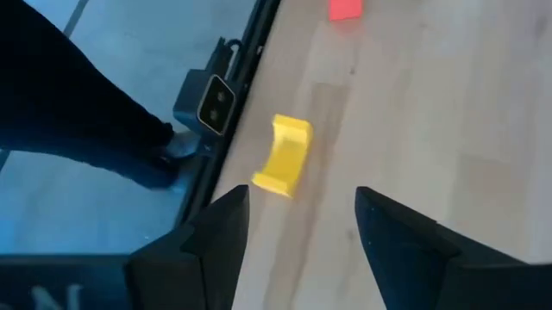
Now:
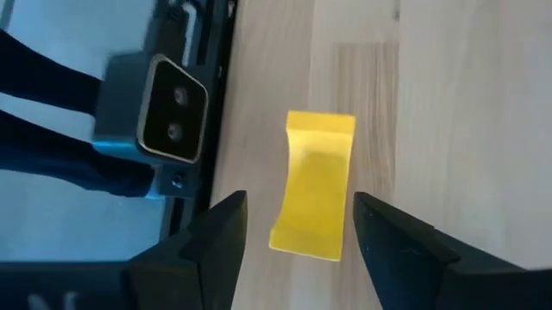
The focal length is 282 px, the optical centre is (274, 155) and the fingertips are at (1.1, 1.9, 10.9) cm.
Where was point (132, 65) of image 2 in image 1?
[200, 77]
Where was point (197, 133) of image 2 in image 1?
[225, 119]
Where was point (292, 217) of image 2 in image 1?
[271, 170]
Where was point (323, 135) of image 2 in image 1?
[293, 130]
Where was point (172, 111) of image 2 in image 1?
[214, 104]
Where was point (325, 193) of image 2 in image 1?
[289, 161]
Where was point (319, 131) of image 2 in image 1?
[291, 127]
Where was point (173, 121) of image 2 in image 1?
[214, 109]
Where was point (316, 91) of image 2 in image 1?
[298, 107]
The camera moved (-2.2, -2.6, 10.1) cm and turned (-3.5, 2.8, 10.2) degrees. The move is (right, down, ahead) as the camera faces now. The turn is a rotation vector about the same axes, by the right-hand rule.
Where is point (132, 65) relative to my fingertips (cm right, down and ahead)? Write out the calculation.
Match in image 1: (200, 77)
Lens distortion: small
Without the rotation = (200, 77) rotated by (3.5, -2.8, -10.2) degrees = (169, 73)
Parallax in x = 169 − 132 = 37 px
Pixels from centre = 169 − 274 = -105 px
Depth = (focal length × move right − pixels from centre × move ahead) ÷ parallax = (282 × (-2.2) − (-105) × 10.1) ÷ 37 = (-620.4 − (-1060.5)) ÷ 37 = 440.1 ÷ 37 = 11.9 cm
Right of the camera = (x − centre x) × depth ÷ focal length = (132 − 274) × 11.9 ÷ 282 = -6.0 cm
Down from the camera = (y − centre y) × depth ÷ focal length = (65 − 155) × 11.9 ÷ 282 = -3.8 cm
From the fingertips = (right, down, depth) − fingertips = (-6.0, -3.8, 11.9) − (1.1, 1.9, 10.9) = (-7.1, -5.7, 1.0) cm
Between the fingers? no
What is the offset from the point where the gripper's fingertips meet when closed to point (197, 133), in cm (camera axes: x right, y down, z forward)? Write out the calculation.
Match in image 1: (225, 119)
Lens distortion: small, but the point shifts too little to triangulate reliably
Estimated depth ≈ 14.3 cm
Right of the camera = (x − centre x) × depth ÷ focal length = (197 − 274) × 14.3 ÷ 282 = -3.9 cm
Down from the camera = (y − centre y) × depth ÷ focal length = (133 − 155) × 14.3 ÷ 282 = -1.1 cm
From the fingertips = (right, down, depth) − fingertips = (-3.9, -1.1, 14.3) − (1.1, 1.9, 10.9) = (-5.0, -3.0, 3.4) cm
Between the fingers? no
